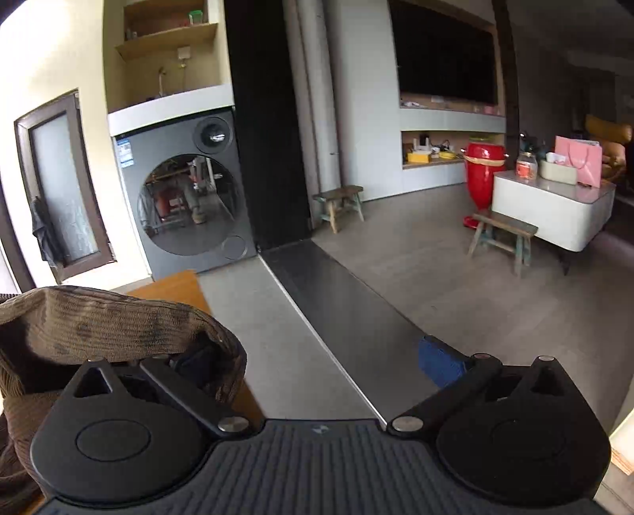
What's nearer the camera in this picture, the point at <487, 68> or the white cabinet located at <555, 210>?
The white cabinet located at <555, 210>.
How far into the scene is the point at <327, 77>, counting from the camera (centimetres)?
159.2 cm.
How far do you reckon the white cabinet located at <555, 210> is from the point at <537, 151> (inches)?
123.8 in.
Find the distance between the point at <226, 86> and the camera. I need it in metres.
1.176 m.
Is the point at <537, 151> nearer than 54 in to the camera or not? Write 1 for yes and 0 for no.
0
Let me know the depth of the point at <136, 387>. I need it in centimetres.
7.1 cm.
